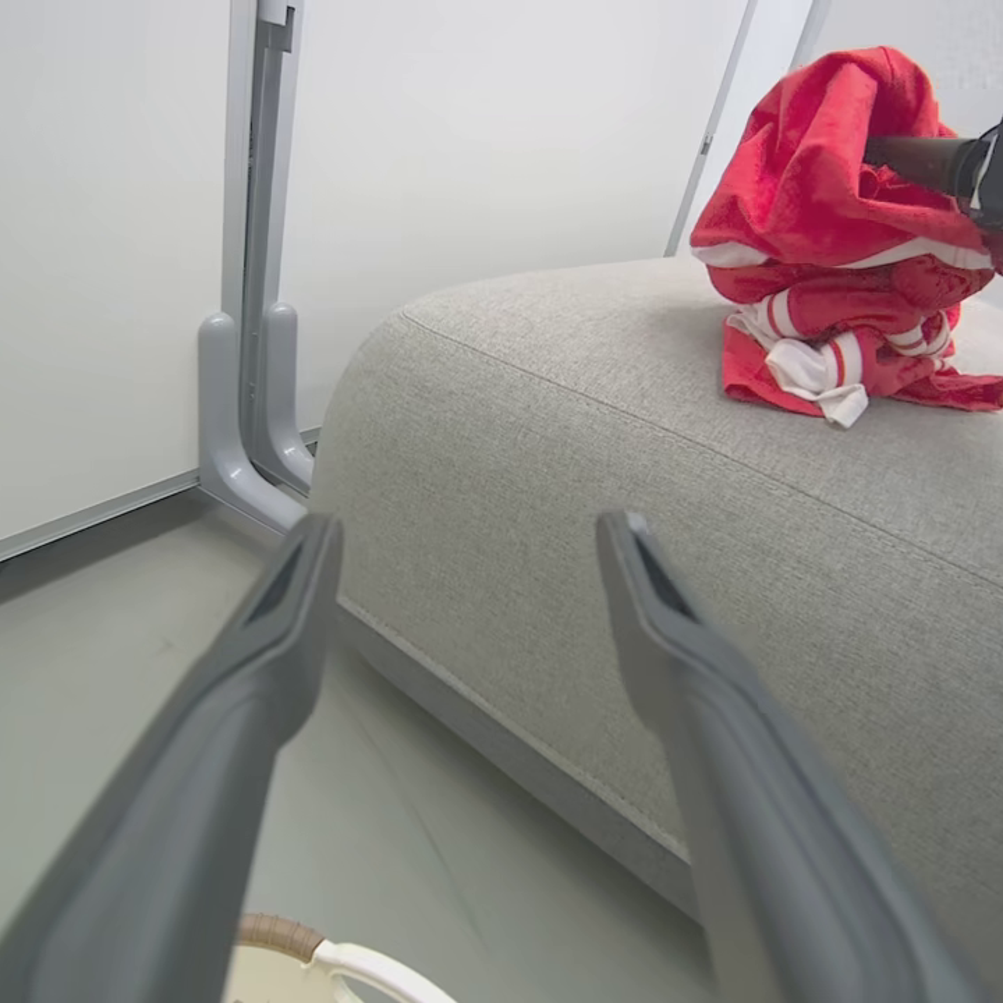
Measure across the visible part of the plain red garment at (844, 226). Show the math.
Actual span ≈ 18.1 cm
Endpoints: (827, 56), (863, 406)
Span in the image = √((863 - 827)² + (406 - 56)²) = 352 px
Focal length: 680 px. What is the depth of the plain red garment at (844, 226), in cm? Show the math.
Depth = focal length × actual span / span in the image = 680 × 18.1 / 352 = 35.0 cm
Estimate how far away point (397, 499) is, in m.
0.452
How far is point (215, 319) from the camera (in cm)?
64.1
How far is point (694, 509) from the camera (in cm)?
34.0
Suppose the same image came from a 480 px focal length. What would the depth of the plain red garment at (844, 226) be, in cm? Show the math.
Depth = focal length × actual span / span in the image = 480 × 18.1 / 352 = 24.7 cm
